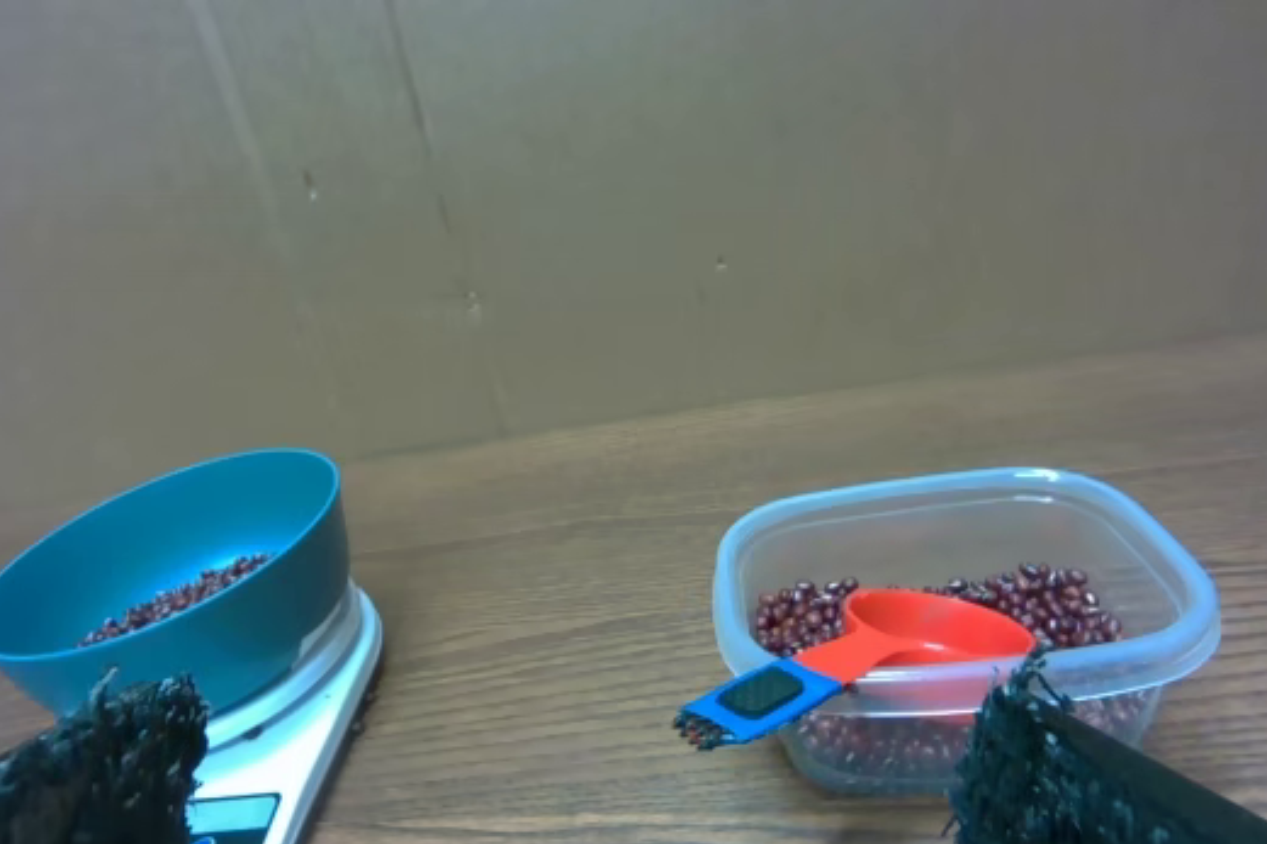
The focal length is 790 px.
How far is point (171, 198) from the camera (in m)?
0.609
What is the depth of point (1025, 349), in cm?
58.0
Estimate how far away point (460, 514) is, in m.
0.554
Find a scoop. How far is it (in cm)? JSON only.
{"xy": [915, 628], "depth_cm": 28.2}
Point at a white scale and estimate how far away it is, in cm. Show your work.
Pixel: (276, 740)
Endpoints: (231, 710), (335, 763)
Size in the image = √((335 - 231)² + (763 - 710)²) = 117 px
Physical size ≈ 5.2 cm
Distance from the camera = focal length × physical size / size in the image = 790 × 5.2 / 117 = 35.1 cm
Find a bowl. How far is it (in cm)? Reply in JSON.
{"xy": [249, 502], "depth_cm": 44.5}
